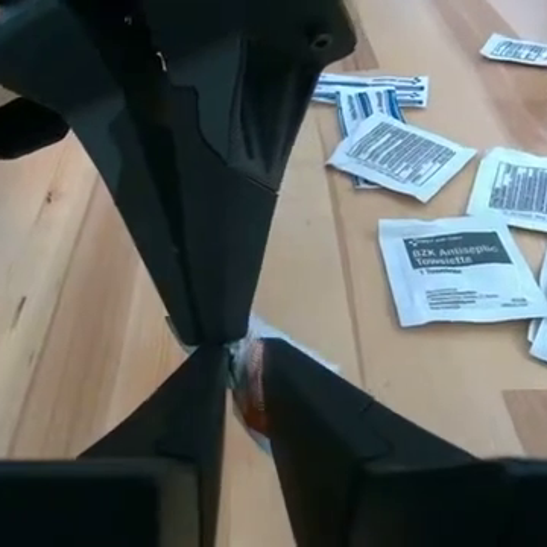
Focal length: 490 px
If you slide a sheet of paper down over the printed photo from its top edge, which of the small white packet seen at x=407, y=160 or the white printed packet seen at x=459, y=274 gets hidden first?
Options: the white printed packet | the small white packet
the small white packet
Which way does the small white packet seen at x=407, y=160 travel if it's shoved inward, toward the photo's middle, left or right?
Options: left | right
left
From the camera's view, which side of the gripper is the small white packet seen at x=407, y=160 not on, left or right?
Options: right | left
left
